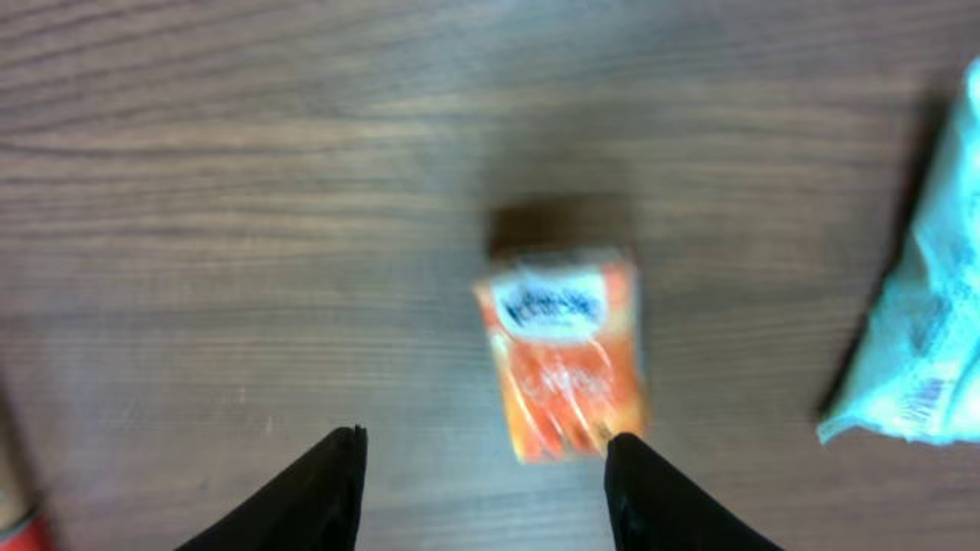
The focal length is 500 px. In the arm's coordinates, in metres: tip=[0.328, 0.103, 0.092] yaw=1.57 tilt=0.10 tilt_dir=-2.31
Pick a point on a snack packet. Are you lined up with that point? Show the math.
Snack packet: at (556, 299)
Spot straight below the gripper: (501, 306)
Offset right in the image ≈ 0.017 m
Offset up in the image ≈ 0.004 m
Image right, in the arm's axes = (cos(yaw), sin(yaw)) = (cos(1.57), sin(1.57)) = (0.001, 1.000)
Image up, in the arm's axes = (-sin(yaw), cos(yaw)) = (-1.000, 0.001)
Move = offset right × image right + offset up × image up = 0.017 × (0.001, 1.000) + 0.004 × (-1.000, 0.001) = (-0.004, 0.017) m
Goal = tip + move = (0.328, 0.103) + (-0.004, 0.017) = (0.324, 0.120) m
Distance to move = √((-0.004)² + 0.017²) = 0.017 m
Lined up (within 0.02 m)? 0.017 < 0.02, so yes
